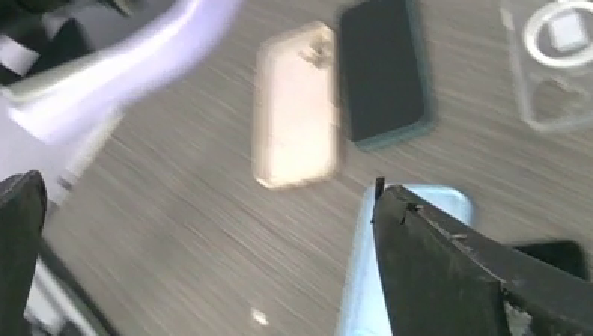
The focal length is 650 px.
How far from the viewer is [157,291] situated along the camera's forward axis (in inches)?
23.48

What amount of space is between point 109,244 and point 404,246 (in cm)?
57.1

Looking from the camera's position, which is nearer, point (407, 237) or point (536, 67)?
point (407, 237)

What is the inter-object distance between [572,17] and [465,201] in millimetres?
156

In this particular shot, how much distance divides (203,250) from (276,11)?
254mm

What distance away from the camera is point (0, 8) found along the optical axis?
0.306 metres

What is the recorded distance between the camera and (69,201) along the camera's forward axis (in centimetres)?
72.0

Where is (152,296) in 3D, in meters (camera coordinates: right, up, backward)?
(-0.134, -0.118, -0.599)

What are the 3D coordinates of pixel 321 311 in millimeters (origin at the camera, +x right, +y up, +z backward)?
(16, -107, -503)

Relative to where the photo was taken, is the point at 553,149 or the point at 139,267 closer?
the point at 553,149

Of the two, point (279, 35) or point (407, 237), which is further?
point (279, 35)

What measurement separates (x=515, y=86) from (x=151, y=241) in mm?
353

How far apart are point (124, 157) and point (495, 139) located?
15.50 inches

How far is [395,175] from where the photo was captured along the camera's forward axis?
515 mm

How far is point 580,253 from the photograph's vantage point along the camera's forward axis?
422 mm

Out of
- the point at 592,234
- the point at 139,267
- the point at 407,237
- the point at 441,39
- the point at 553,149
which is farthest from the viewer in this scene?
the point at 139,267

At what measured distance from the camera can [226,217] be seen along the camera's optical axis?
58.7 cm

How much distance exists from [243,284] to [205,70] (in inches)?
9.69

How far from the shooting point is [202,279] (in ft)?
1.884

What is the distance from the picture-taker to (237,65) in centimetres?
65.9

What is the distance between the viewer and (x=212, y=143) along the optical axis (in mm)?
634

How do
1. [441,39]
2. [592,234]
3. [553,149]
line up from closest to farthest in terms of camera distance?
[592,234] < [553,149] < [441,39]

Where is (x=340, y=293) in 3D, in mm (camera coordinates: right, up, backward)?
(31, -92, -499)
